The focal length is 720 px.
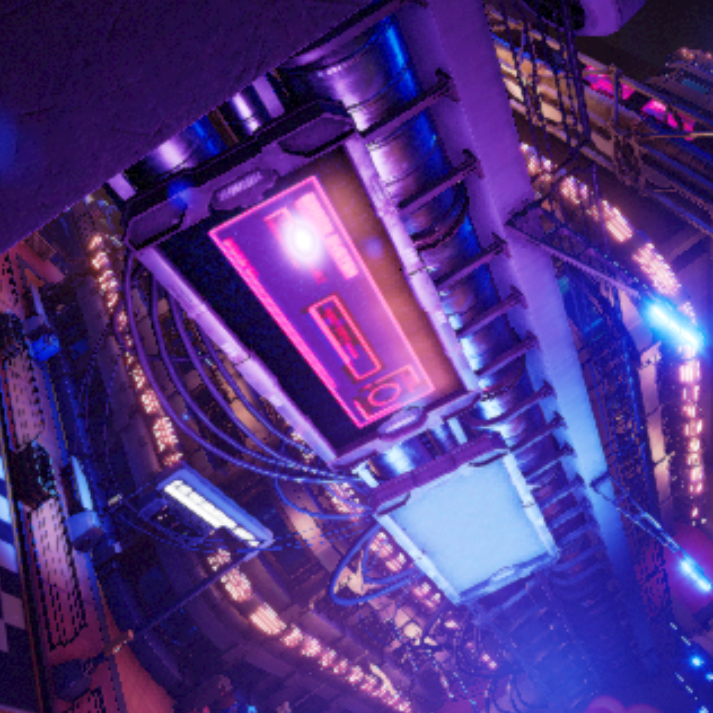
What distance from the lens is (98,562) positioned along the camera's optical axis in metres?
27.3

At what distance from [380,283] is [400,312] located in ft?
2.74

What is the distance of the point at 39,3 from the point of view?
501cm

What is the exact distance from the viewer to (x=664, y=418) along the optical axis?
33945 millimetres

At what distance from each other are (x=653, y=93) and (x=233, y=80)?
73.4 ft

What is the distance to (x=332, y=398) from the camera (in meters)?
12.4

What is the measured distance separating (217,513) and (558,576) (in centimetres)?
1209

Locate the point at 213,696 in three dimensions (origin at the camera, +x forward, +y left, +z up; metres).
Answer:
(26.85, 5.08, -11.19)

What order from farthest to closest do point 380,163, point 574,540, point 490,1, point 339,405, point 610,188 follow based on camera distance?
1. point 490,1
2. point 610,188
3. point 574,540
4. point 339,405
5. point 380,163

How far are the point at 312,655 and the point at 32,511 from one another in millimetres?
12344

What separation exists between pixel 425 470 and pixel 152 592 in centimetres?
1606

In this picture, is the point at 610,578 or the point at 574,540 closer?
the point at 574,540

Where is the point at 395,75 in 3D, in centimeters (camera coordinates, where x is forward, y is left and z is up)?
(893, -50, 368)

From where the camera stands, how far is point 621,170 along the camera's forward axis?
26007 millimetres

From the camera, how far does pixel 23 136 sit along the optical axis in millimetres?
5681

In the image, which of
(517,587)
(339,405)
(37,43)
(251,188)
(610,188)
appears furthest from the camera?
(610,188)

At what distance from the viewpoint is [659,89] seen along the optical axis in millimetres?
70741

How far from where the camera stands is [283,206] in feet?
29.0

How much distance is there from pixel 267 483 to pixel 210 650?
6013mm

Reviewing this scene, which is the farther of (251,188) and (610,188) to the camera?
(610,188)

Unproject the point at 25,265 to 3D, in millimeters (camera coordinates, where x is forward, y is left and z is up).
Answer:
(38877, 18709, 5287)

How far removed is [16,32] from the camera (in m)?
5.08

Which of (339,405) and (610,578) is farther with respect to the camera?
(610,578)
